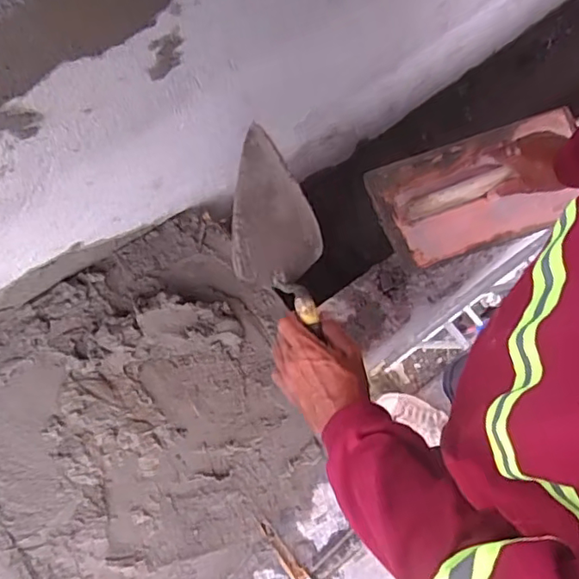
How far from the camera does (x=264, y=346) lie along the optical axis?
740mm

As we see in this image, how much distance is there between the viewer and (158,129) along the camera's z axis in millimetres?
614

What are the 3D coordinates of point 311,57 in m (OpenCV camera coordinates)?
(0.027, -0.289, 0.696)

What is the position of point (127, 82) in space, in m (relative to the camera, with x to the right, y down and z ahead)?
(-0.153, -0.196, 0.527)

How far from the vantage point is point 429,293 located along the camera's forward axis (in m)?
0.79

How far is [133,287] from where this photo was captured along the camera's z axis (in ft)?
2.49

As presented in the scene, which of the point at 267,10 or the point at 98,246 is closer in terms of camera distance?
the point at 267,10

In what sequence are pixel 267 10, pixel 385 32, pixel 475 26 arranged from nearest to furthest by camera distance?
pixel 267 10, pixel 385 32, pixel 475 26

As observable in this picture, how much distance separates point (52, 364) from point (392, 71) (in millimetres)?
662

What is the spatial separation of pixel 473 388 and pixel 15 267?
0.52m

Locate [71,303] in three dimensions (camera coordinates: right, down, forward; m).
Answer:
(-0.287, 0.019, 0.739)

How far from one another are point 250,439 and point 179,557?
0.15 meters

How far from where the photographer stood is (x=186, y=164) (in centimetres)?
70.8

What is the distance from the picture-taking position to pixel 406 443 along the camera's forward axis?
497 mm

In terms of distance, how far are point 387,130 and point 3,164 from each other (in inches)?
30.71

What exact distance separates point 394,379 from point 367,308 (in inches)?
27.92

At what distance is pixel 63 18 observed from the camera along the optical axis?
0.42 metres

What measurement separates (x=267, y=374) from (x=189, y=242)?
21.5 cm

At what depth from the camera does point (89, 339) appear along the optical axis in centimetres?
72.5

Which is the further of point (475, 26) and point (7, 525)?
point (475, 26)

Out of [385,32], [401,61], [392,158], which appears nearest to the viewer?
[385,32]

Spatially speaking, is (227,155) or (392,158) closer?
(227,155)

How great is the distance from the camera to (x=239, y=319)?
2.422ft
